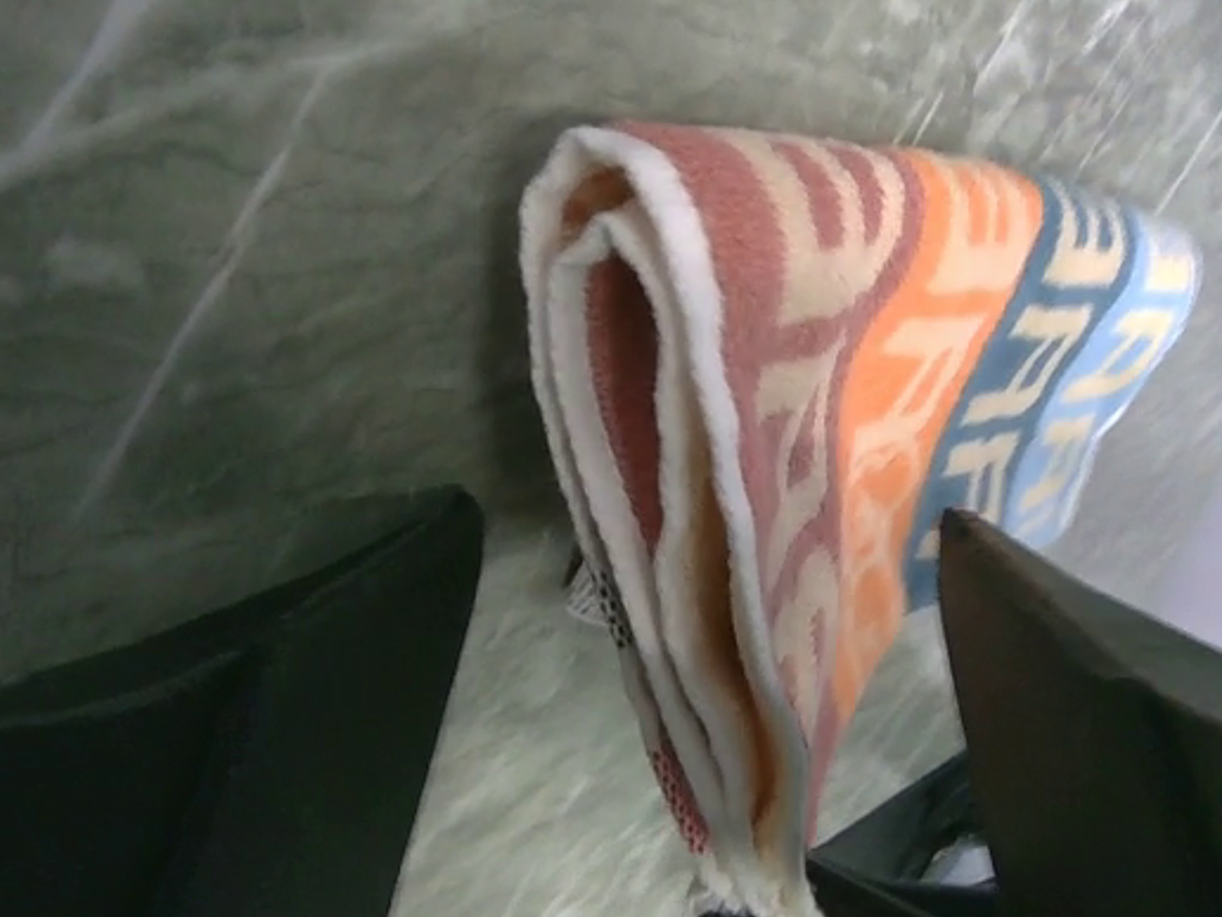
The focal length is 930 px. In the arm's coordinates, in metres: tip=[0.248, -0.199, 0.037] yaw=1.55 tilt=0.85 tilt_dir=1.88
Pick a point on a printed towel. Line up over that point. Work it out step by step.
Printed towel: pixel (789, 479)
Going straight down, the gripper lands at: (701, 523)
Gap right in the picture ≈ 0.008 m
Gap up in the picture ≈ 0.011 m
Picture right, in the arm's axes = (cos(yaw), sin(yaw)) = (cos(1.55), sin(1.55)) = (0.021, 1.000)
Picture up, in the arm's axes = (-sin(yaw), cos(yaw)) = (-1.000, 0.021)
Move = gap right × picture right + gap up × picture up = 0.008 × (0.021, 1.000) + 0.011 × (-1.000, 0.021) = (-0.011, 0.008) m
Goal = tip + move = (0.248, -0.199) + (-0.011, 0.008) = (0.237, -0.191) m
Length of the move = √((-0.011)² + 0.008²) = 0.014 m
Lined up before the move (within 0.02 m)? 0.014 < 0.02, so yes
